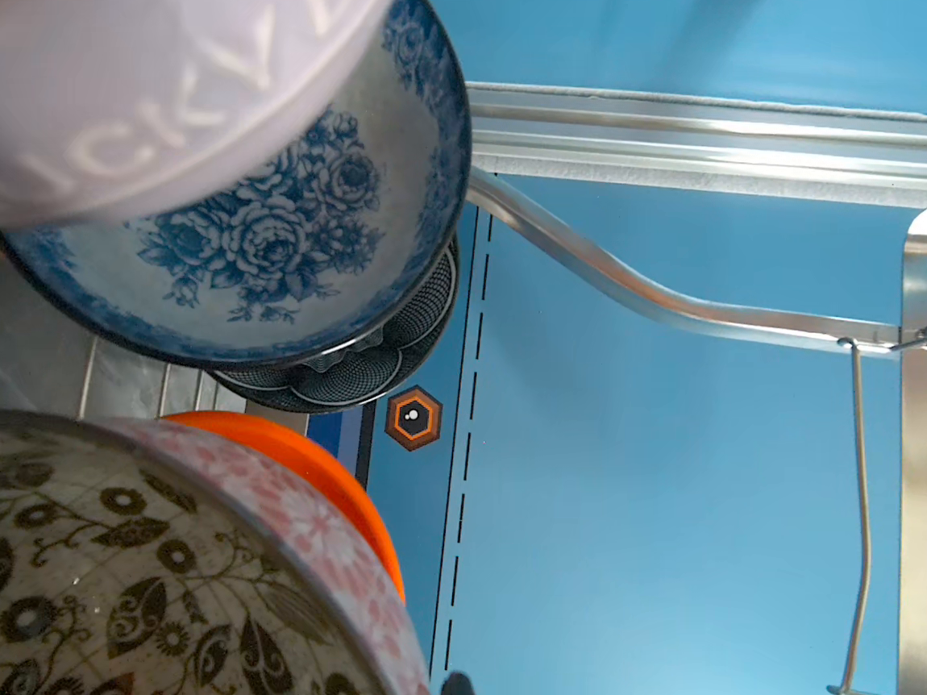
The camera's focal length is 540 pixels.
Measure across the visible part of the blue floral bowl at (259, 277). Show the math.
Real span ≈ 10.4 cm
Edges: (102, 335), (467, 107)
Span in the image = √((467 − 102)² + (335 − 107)²) = 430 px
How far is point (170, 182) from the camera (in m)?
0.06
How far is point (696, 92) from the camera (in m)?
0.39
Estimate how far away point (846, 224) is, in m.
0.41
